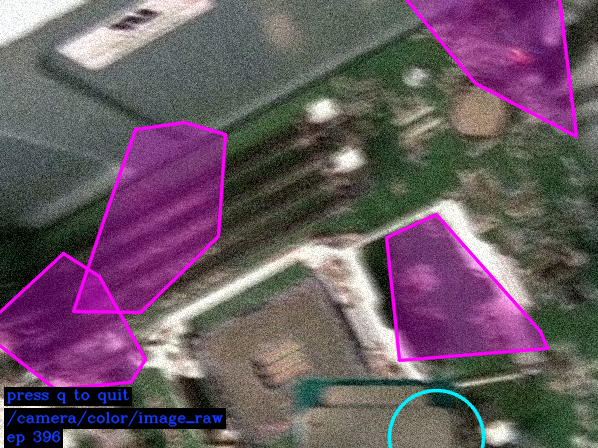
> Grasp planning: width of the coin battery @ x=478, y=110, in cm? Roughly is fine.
2 cm
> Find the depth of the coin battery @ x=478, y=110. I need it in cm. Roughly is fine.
22 cm
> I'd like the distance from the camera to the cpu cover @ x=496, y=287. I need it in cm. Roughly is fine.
23 cm
